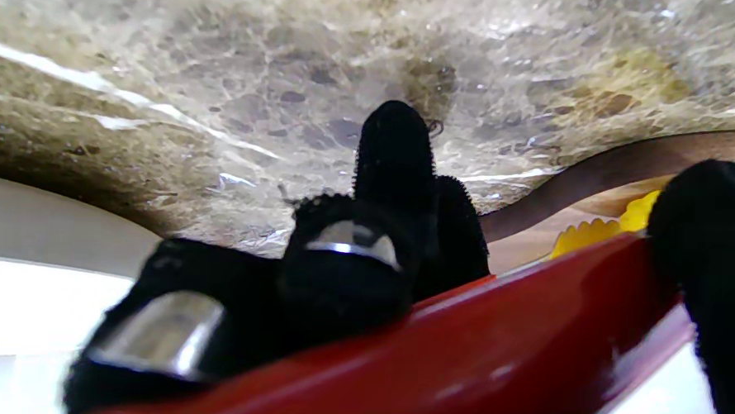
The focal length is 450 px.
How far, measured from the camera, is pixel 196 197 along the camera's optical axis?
0.180m

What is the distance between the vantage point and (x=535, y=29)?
0.100m

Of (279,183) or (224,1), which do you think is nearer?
(224,1)

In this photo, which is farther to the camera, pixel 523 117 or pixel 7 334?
pixel 7 334

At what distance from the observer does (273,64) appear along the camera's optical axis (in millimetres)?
108

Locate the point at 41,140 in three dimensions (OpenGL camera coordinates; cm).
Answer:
(-9.2, 1.9, -13.5)

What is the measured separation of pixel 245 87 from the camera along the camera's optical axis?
0.116 meters

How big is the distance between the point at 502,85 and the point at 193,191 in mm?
119

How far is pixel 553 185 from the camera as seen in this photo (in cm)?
18.4

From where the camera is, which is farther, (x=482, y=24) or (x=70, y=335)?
(x=70, y=335)

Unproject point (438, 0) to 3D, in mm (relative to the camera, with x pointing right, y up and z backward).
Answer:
(15, 43, -92)

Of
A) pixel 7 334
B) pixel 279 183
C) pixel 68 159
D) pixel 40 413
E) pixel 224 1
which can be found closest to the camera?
pixel 224 1

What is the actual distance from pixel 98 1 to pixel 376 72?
59mm

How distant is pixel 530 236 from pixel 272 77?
15.0 cm

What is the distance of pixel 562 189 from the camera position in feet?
0.588

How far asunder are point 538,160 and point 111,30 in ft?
0.453

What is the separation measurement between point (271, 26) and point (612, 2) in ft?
0.243

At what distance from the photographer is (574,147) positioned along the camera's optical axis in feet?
0.518

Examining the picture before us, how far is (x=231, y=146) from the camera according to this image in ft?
0.473

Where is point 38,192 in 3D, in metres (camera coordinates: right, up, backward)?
(-0.097, 0.004, -0.141)

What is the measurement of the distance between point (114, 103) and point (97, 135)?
19 mm

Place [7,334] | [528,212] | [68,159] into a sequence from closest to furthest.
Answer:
[68,159] < [528,212] < [7,334]

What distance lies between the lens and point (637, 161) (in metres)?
0.154
